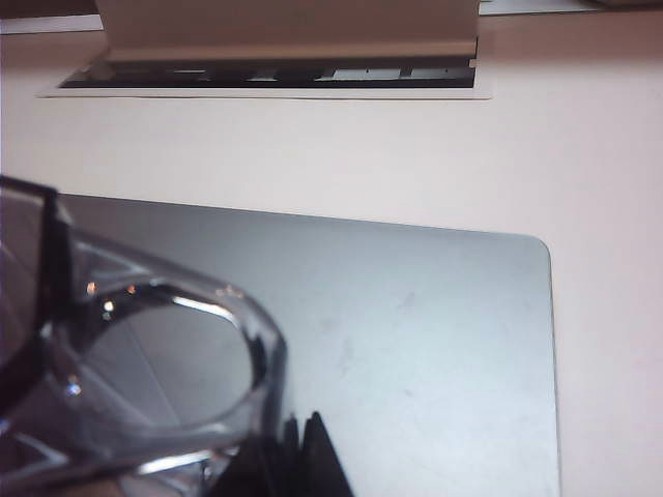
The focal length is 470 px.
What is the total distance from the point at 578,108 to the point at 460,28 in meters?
0.141

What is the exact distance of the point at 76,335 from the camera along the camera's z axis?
194 mm

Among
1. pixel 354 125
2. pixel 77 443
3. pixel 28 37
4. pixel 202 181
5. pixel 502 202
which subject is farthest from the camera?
pixel 28 37

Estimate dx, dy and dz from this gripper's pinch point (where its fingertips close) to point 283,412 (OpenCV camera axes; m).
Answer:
(-0.009, 0.019, 0.064)

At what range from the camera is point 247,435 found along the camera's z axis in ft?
0.509

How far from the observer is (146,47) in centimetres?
47.9

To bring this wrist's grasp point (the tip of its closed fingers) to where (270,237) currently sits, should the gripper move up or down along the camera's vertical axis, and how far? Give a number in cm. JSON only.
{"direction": "up", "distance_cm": 4.2}

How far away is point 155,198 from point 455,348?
0.685 feet

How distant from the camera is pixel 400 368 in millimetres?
165

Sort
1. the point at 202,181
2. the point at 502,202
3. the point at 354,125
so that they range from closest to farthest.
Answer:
the point at 502,202 < the point at 202,181 < the point at 354,125

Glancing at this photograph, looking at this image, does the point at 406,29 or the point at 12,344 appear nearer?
the point at 12,344

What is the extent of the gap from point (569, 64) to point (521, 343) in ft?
0.885

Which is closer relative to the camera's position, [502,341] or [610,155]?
[502,341]

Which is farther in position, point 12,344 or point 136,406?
point 12,344

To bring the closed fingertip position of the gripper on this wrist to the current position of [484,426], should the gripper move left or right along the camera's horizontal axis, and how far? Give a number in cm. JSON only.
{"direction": "right", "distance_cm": 5.5}

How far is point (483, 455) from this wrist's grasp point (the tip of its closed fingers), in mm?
74

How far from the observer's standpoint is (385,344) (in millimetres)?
172

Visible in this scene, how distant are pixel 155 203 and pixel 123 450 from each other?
0.135 m

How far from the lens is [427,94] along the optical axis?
0.344 m

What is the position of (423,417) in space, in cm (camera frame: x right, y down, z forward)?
(2.8, 5.5, 15.2)

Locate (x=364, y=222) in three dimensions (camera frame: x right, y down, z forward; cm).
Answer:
(1.3, -1.2, 22.1)

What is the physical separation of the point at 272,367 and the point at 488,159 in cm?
18.2

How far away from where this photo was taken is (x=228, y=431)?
0.518 feet

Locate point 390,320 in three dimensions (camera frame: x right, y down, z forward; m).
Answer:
(0.020, 0.028, 0.180)

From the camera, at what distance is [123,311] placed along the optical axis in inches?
7.90

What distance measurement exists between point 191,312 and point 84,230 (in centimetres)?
9.0

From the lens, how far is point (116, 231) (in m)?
0.239
